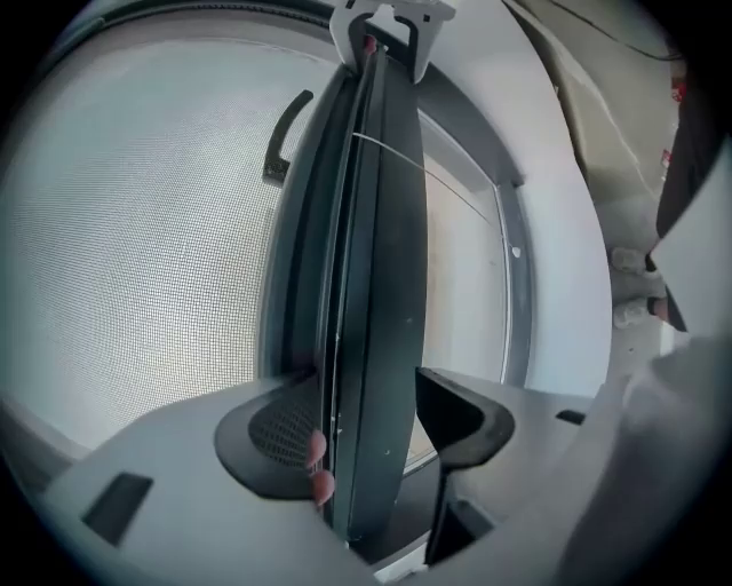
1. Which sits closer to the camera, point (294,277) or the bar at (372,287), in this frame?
point (294,277)
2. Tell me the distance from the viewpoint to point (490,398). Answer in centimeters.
approximately 6.2 cm
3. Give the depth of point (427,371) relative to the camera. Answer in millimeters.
approximately 102 mm
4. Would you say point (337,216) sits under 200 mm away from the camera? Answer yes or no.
yes
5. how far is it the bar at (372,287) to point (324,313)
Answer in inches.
approximately 1.6 in
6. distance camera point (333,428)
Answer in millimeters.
approximately 114 mm
